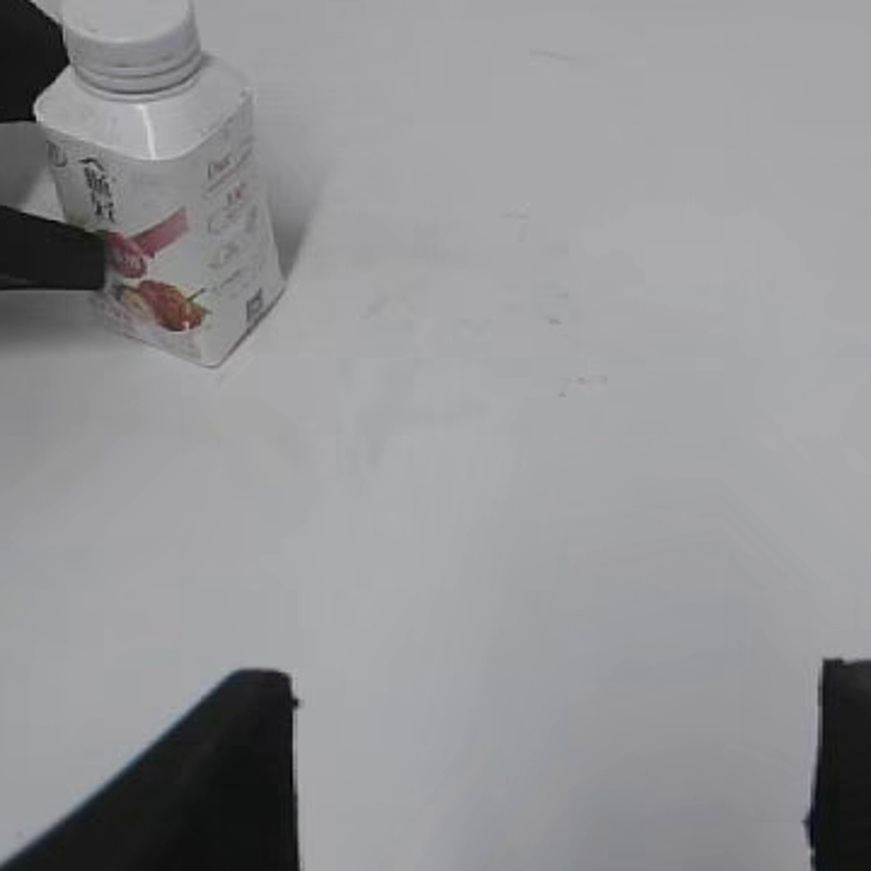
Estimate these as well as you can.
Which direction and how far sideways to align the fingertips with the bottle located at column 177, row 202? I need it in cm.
12.1 centimetres to the left
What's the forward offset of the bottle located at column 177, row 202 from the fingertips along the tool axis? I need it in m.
0.304 metres
